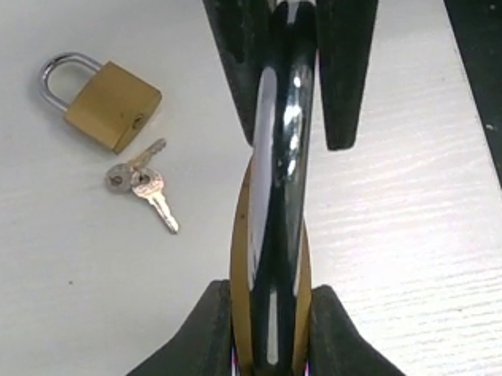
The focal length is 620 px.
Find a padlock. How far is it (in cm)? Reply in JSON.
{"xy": [115, 103], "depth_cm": 28.8}
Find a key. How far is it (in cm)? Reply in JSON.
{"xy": [150, 180], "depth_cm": 28.9}
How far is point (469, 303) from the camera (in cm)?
27.7
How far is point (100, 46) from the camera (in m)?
0.311
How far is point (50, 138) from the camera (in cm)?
29.6
